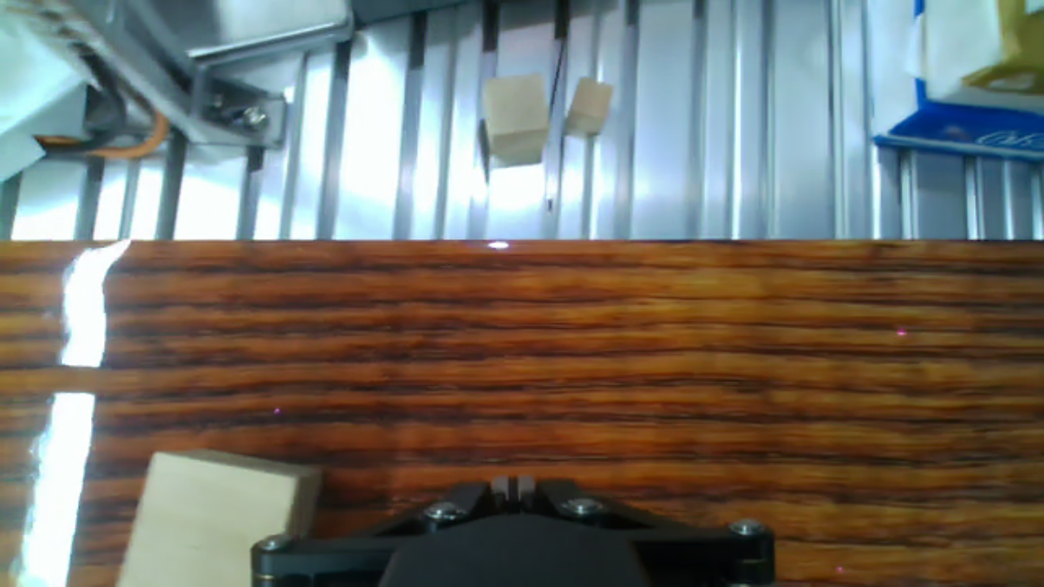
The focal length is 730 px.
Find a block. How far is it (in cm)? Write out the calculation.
Pixel: (513, 95)
Opposite edges: (513, 78), (521, 164)
Size in pixels = sqrt((521 - 513)**2 + (164 - 78)**2) = 86 px
Real size ~ 4.6 cm
Depth = focal length * real size / size in pixels = 730 * 4.6 / 86 = 39.0 cm
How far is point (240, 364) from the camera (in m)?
0.375
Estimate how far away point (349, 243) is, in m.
0.390
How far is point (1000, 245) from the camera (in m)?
0.418
